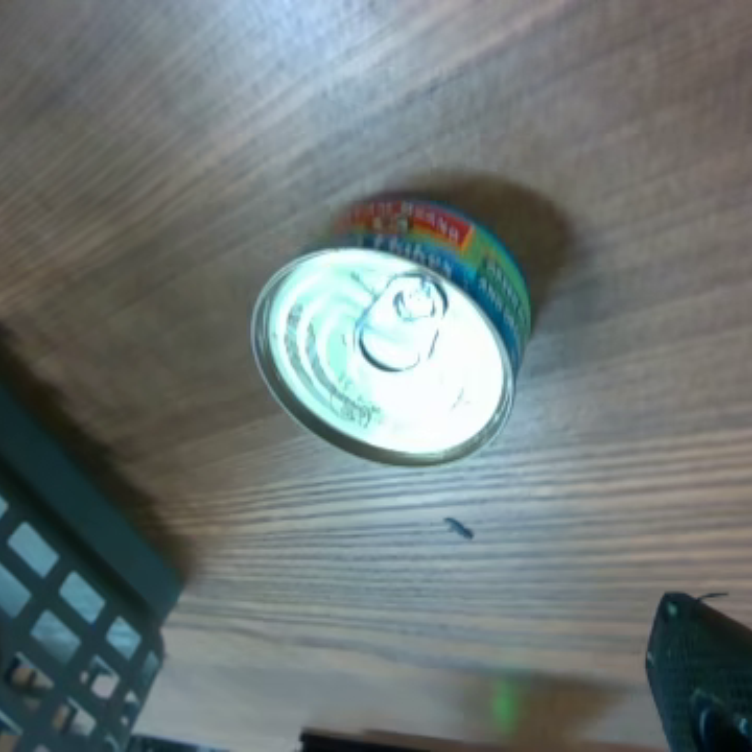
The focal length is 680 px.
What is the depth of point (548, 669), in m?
0.304
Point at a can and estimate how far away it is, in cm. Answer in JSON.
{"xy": [393, 312], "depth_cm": 17.2}
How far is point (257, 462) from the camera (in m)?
0.293
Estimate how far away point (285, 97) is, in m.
0.183
